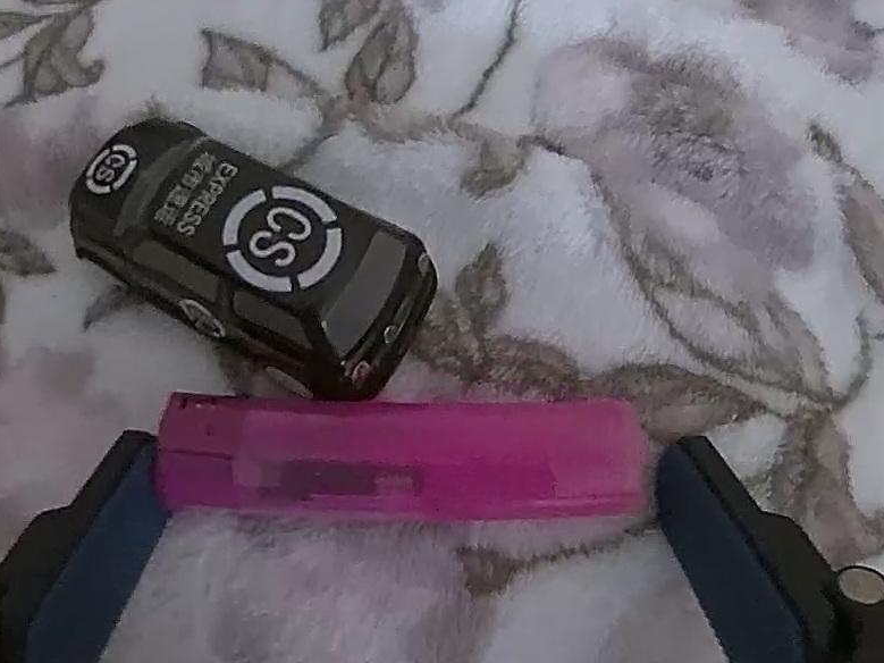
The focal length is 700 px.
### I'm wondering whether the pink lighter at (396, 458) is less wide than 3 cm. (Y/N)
Y

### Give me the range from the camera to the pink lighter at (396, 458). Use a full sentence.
Measured from the camera, the pink lighter at (396, 458) is 4.2 in away.

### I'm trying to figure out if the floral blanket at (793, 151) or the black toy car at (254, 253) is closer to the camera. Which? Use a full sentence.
Weighing the floral blanket at (793, 151) against the black toy car at (254, 253) for camera distance, the nearer is the black toy car.

